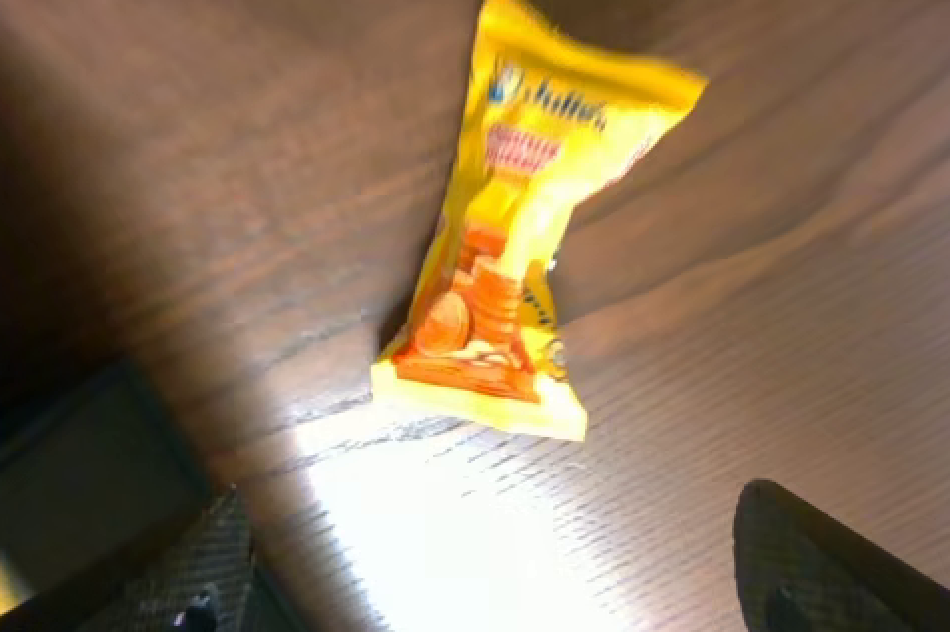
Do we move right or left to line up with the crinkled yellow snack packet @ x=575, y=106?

Right.

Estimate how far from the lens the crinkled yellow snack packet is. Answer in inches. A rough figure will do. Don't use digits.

Six inches.

